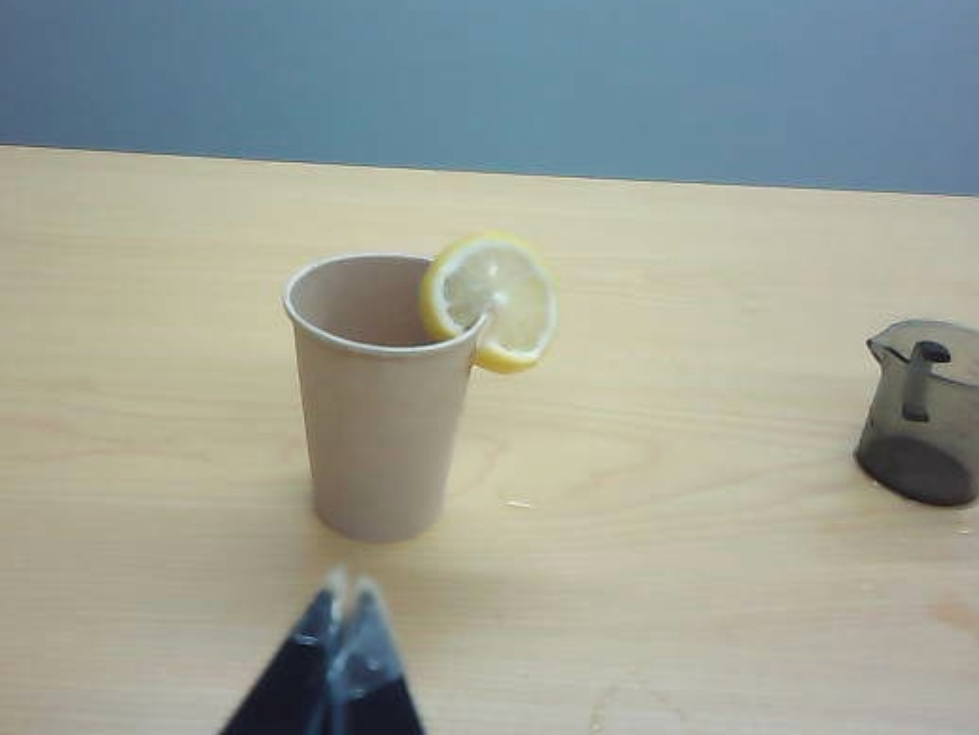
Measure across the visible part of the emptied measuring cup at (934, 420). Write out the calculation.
Actual span: about 8.1 cm
Edge pixels: (925, 501), (946, 324)
Span in pixels = sqrt((946 - 925)^2 + (501 - 324)^2) = 178 px
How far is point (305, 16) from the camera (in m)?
0.67
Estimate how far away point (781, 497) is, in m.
0.37
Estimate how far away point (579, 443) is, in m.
0.40
